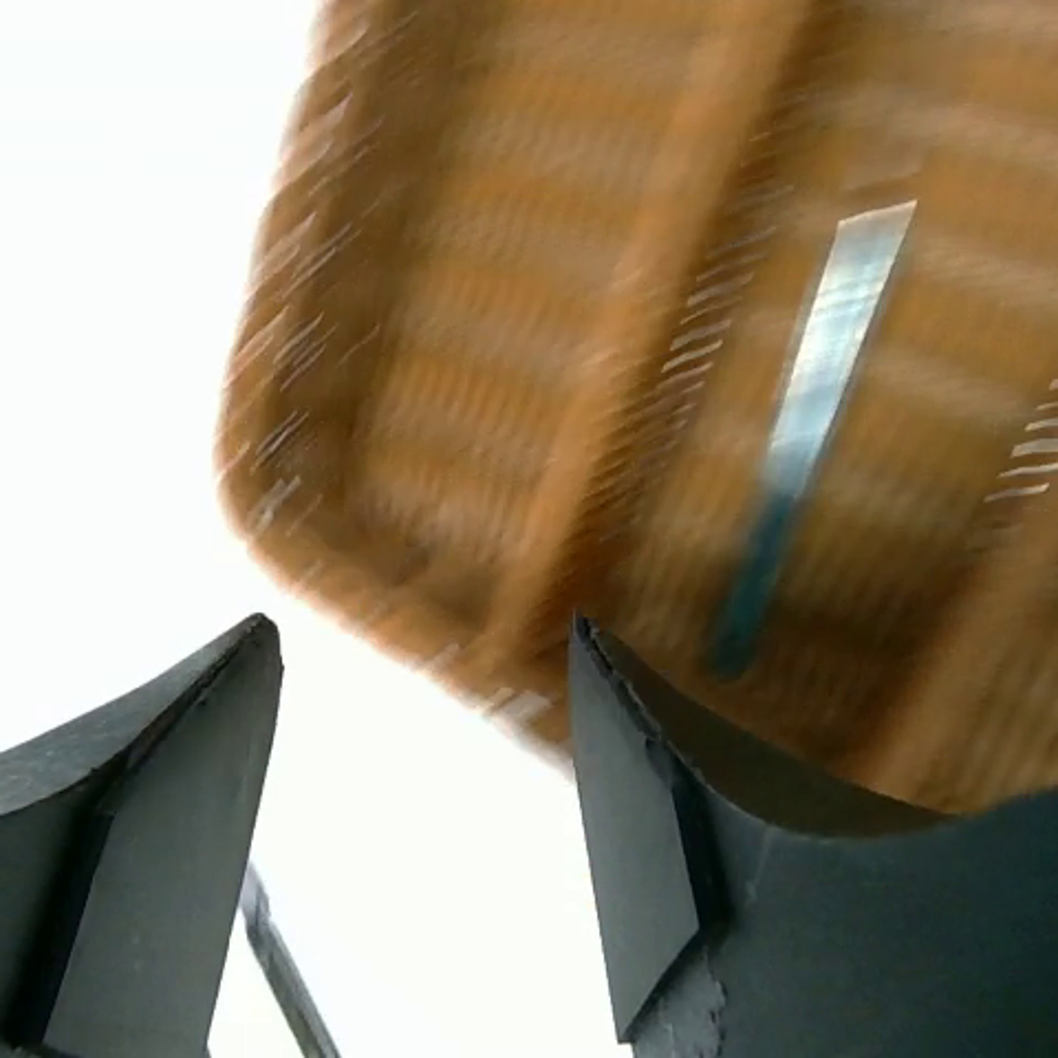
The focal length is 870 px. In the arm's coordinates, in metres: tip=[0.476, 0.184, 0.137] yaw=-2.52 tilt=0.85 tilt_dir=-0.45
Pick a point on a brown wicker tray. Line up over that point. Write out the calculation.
Brown wicker tray: at (574, 232)
Spot straight below the gripper: (573, 569)
Gap right in the image ≈ -0.017 m
Gap up in the image ≈ 0.087 m
Image right, in the arm's axes = (cos(yaw), sin(yaw)) = (cos(-2.52), sin(-2.52)) = (-0.813, -0.582)
Image up, in the arm's axes = (-sin(yaw), cos(yaw)) = (0.582, -0.813)
Move = gap right × image right + gap up × image up = -0.017 × (-0.813, -0.582) + 0.087 × (0.582, -0.813) = (0.064, -0.061) m
Target = tip + move = (0.476, 0.184) + (0.064, -0.061) = (0.540, 0.123) m
Distance to move = √(0.064² + (-0.061)²) = 0.088 m
Lined up before moving (within 0.02 m)? 0.088 ≥ 0.02, so no
